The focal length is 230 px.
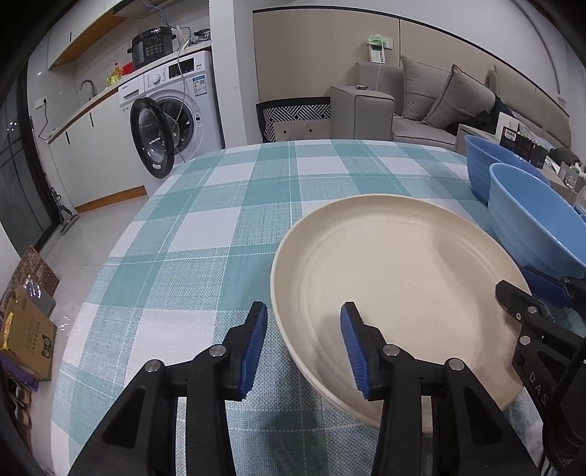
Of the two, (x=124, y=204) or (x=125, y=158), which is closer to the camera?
(x=125, y=158)

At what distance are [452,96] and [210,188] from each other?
1.368 m

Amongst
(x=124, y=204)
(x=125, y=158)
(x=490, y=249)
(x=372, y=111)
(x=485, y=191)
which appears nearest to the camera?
(x=490, y=249)

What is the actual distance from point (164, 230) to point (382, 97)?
0.939 m

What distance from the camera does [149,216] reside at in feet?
0.894

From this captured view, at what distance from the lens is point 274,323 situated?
155 mm

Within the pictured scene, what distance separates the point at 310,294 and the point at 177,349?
10.8 centimetres

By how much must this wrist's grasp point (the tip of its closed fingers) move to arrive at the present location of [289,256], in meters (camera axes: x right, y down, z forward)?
(-0.009, -0.033, 0.021)

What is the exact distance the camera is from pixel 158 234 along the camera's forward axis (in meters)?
0.240

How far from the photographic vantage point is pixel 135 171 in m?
1.203

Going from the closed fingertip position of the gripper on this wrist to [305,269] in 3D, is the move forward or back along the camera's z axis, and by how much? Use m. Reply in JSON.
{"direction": "forward", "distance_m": 0.030}

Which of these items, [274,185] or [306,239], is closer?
[306,239]

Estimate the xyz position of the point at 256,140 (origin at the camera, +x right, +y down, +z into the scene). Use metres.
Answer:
(-0.310, -0.748, 1.334)

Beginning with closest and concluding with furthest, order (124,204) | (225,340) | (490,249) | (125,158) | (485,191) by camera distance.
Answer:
(225,340), (490,249), (485,191), (125,158), (124,204)

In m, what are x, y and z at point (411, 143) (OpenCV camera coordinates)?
(0.504, -0.512, 0.865)

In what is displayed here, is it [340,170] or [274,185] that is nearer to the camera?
[274,185]

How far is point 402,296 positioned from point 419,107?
59.22 inches

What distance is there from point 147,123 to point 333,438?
1.437m

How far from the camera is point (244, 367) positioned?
0.229ft

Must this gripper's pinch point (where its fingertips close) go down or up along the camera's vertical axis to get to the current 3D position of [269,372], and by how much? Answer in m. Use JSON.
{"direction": "down", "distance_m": 0.042}

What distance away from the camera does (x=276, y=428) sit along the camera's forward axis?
10.2 cm

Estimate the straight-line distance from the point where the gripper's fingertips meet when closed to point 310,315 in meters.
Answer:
0.009

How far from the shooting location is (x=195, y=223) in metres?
0.250

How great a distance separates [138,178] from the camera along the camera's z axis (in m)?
1.244

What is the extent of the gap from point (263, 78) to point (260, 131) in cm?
43.5

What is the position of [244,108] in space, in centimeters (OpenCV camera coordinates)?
(-32.0, -78.9, 100.7)

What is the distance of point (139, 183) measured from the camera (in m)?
1.278
